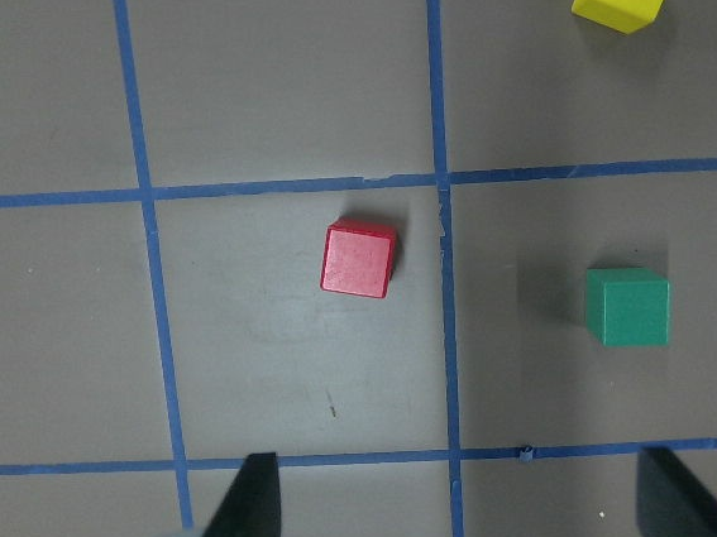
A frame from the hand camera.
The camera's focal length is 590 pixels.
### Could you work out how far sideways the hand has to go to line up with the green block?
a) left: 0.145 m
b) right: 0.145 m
b

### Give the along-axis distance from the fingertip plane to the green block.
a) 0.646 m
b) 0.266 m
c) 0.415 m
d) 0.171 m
b

